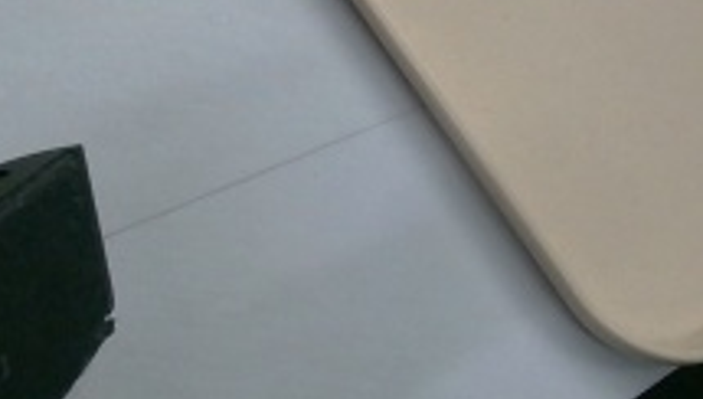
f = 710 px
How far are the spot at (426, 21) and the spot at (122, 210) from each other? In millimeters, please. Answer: I get 116 mm.
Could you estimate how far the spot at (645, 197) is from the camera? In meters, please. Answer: Maybe 0.217 m.
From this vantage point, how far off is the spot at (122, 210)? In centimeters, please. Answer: About 19.3 cm.
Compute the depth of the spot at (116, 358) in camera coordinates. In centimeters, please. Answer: That's 17.4 cm.
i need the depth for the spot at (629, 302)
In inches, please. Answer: Its depth is about 7.8 in.
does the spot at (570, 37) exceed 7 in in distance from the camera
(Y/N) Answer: Y
